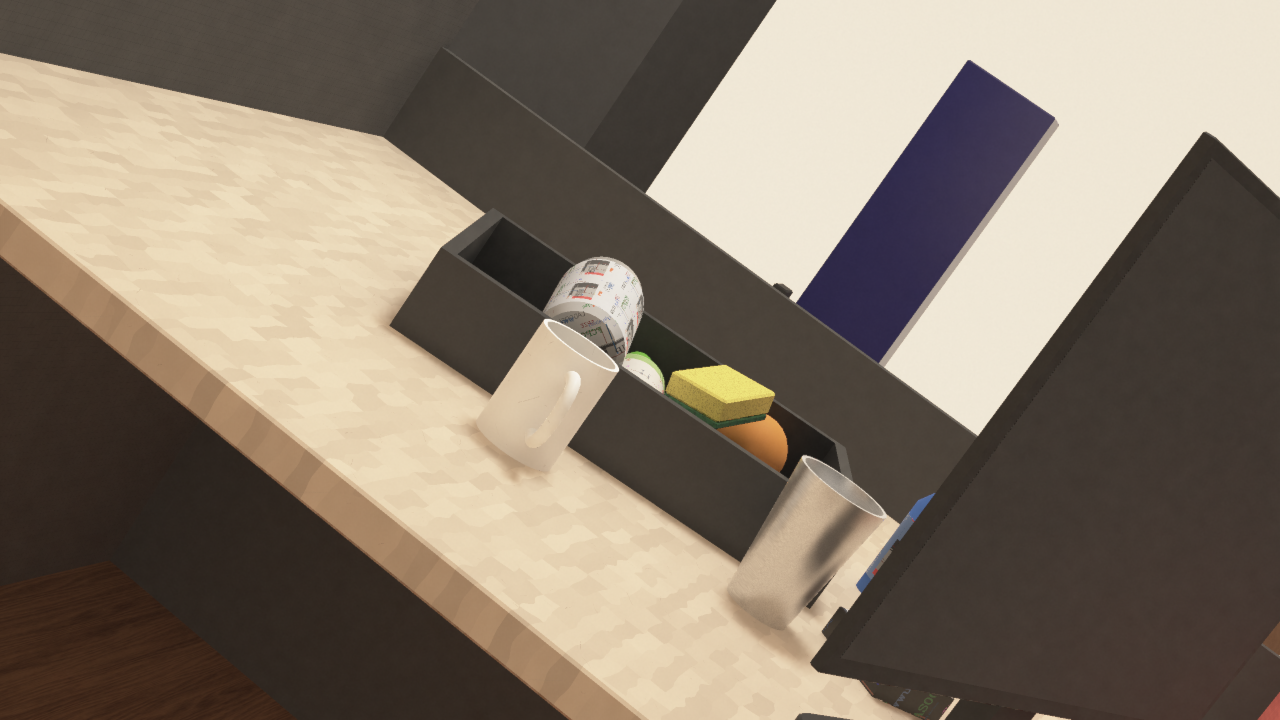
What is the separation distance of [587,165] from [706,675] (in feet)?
3.34

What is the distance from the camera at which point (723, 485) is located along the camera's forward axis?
1461mm

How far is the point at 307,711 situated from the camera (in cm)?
221.4

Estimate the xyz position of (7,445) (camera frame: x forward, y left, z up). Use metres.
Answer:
(1.878, 0.638, -0.086)

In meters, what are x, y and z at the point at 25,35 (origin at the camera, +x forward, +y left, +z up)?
(1.474, 0.486, 0.257)

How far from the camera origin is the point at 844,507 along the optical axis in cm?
133.0

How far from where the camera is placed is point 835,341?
2028mm

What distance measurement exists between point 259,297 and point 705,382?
42.1 centimetres

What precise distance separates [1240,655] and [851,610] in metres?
0.53

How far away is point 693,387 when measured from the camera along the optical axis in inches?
61.44

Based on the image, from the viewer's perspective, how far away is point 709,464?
1459 millimetres

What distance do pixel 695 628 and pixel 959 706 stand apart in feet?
0.59

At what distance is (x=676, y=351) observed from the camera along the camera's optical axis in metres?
1.74

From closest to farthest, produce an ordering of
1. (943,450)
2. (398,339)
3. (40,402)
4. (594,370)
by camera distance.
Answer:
(594,370), (398,339), (40,402), (943,450)

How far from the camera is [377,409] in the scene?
1.25m

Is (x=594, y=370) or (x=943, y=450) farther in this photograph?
(x=943, y=450)

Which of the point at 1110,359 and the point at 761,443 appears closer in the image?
the point at 1110,359
